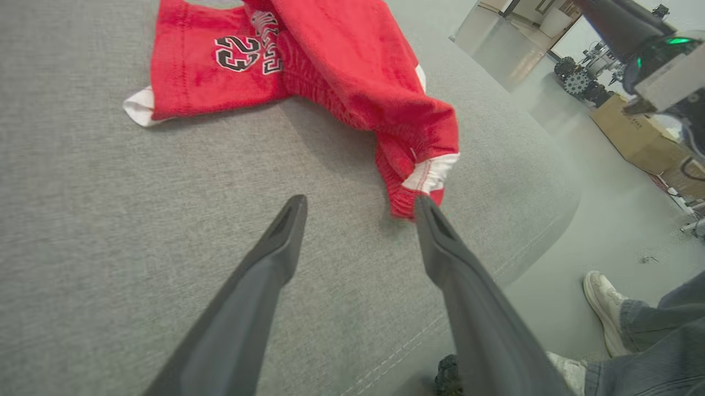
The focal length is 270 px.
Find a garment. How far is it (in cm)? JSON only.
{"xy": [321, 50], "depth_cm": 15.2}
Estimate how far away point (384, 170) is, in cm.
19.9
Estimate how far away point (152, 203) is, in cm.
12.4
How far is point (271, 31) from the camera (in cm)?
18.2
